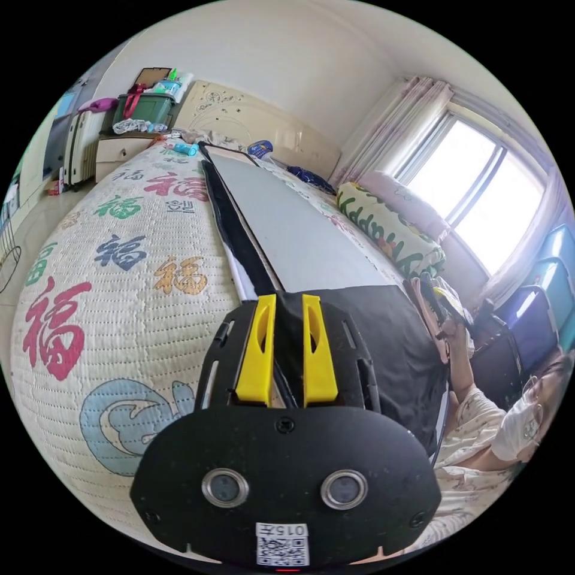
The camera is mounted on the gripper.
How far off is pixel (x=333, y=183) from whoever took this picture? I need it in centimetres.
That's 249.6 centimetres.
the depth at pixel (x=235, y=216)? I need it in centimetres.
About 41.3 centimetres.
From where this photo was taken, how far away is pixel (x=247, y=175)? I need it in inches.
Estimated at 31.9 inches.
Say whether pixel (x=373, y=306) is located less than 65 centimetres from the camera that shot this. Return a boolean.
true
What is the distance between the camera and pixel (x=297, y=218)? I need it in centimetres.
Depth: 63.2 centimetres.
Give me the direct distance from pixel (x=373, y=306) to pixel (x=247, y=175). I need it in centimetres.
They're about 94.1 centimetres apart.
